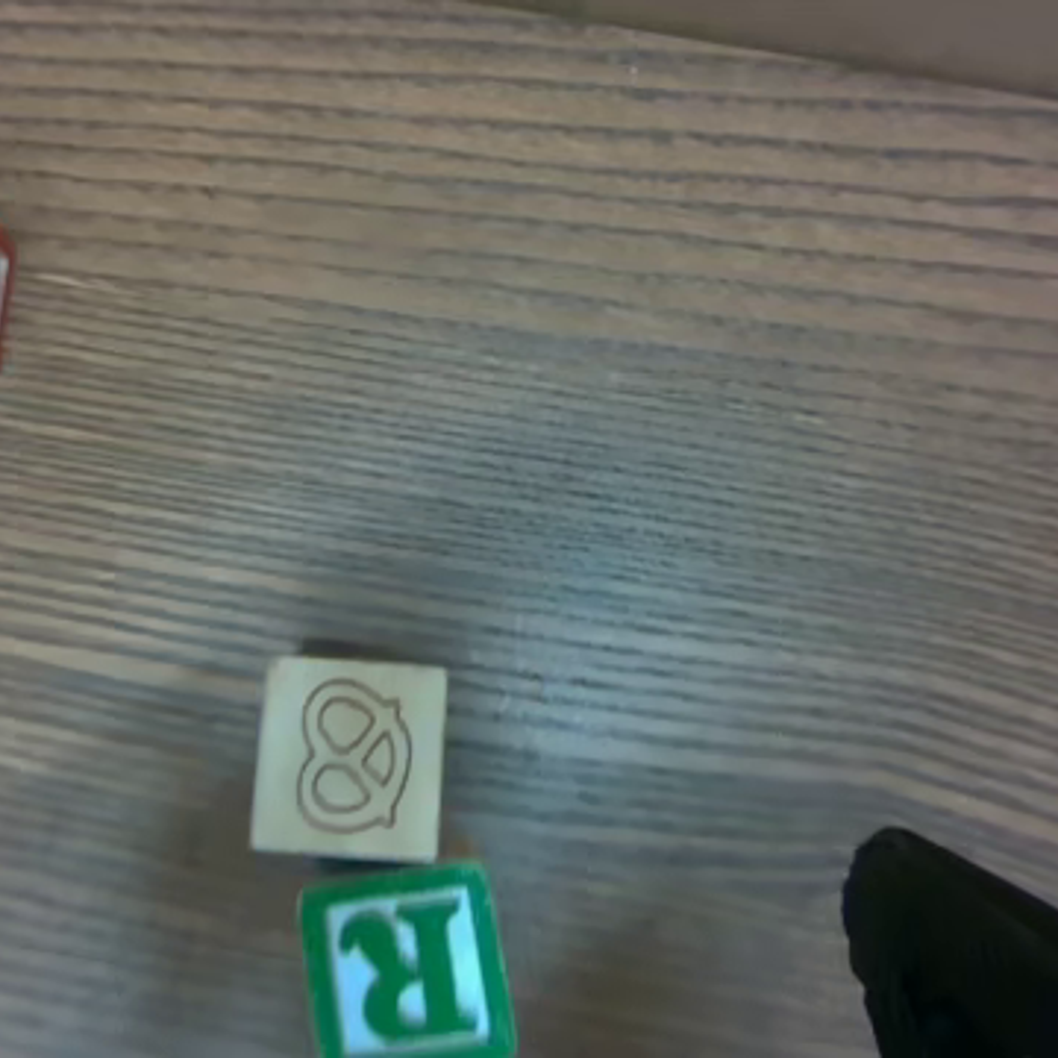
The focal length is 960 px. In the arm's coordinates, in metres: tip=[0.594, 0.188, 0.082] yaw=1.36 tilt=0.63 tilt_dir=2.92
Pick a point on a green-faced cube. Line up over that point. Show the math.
Green-faced cube: pixel (407, 971)
Where the gripper would land: (392, 821)
Gap right in the image: about 0.003 m
Gap up in the image: about -0.022 m
Image right, in the arm's axes = (cos(yaw), sin(yaw)) = (cos(1.36), sin(1.36)) = (0.209, 0.978)
Image up, in the arm's axes = (-sin(yaw), cos(yaw)) = (-0.978, 0.209)
Move = gap right * image right + gap up * image up = 0.003 * (0.209, 0.978) + (-0.022) * (-0.978, 0.209) = (0.022, -0.002) m
Target = tip + move = (0.594, 0.188) + (0.022, -0.002) = (0.616, 0.186) m
Distance to move = sqrt(0.022^2 + (-0.002)^2) = 0.022 m
Lined up before moving (within 0.02 m)? 0.022 >= 0.02, so no
